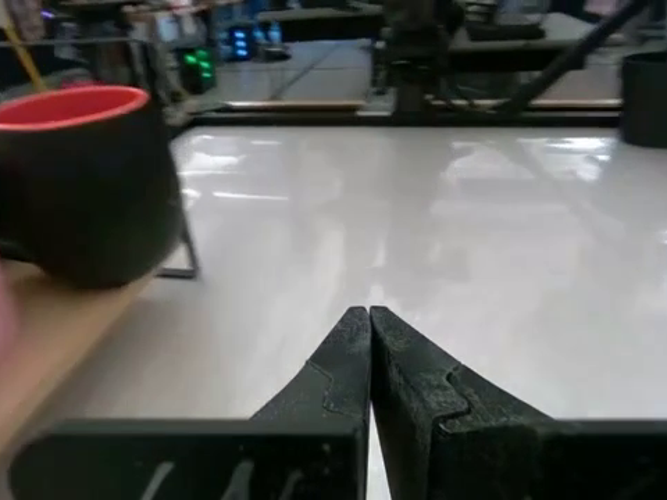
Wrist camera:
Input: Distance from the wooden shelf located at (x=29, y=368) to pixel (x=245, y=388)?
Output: 11.2 centimeters
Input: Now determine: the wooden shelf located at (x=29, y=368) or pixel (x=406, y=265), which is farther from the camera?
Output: Pixel (x=406, y=265)
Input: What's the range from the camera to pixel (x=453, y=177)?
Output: 51.7 centimeters
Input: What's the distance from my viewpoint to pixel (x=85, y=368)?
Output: 28.1 centimeters
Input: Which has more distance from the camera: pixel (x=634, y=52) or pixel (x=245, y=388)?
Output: Pixel (x=634, y=52)
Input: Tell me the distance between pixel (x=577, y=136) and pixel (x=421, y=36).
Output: 25.6 centimeters
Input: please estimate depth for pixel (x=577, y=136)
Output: 60.6 centimeters
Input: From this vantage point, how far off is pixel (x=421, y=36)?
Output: 64.7 centimeters
